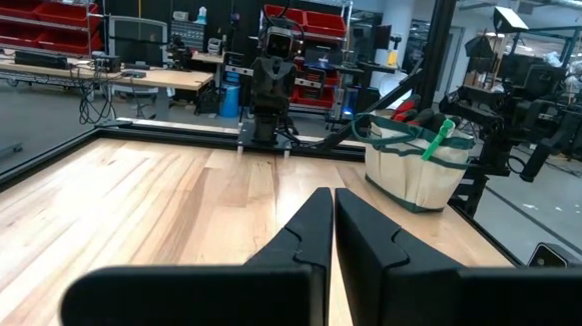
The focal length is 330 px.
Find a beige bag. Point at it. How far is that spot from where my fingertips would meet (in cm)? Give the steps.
Where the fingertips would meet: pixel (335, 205), depth ≈ 11.0 cm
Beige bag: pixel (417, 181), depth ≈ 55.7 cm
Ahead = object depth - fingertip depth = 55.7 - 11.0 = 44.7 cm
Right of the fingertips ≈ 18.2 cm
Down from the fingertips ≈ 3.7 cm
Distance = √(ahead² + right² + down²) = √(44.7² + 18.2² + 3.7²) = 48.4 cm
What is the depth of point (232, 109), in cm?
441.2
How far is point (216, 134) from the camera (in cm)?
80.5
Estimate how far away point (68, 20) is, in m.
4.123
